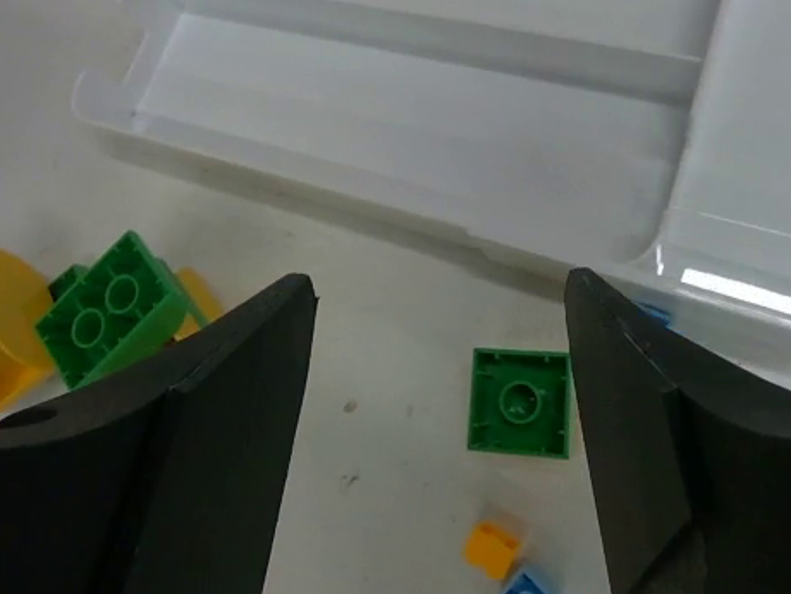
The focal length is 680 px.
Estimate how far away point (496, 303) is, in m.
0.262
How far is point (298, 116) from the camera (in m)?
0.308
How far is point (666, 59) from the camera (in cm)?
23.9
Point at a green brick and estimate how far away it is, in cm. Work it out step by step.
Location: (518, 386)
Endpoints: (517, 453), (522, 352)
Size in pixels = √((522 - 517)² + (453 - 352)²) = 101 px
Real size ≈ 3.1 cm
Depth = focal length × real size / size in pixels = 680 × 3.1 / 101 = 20.9 cm
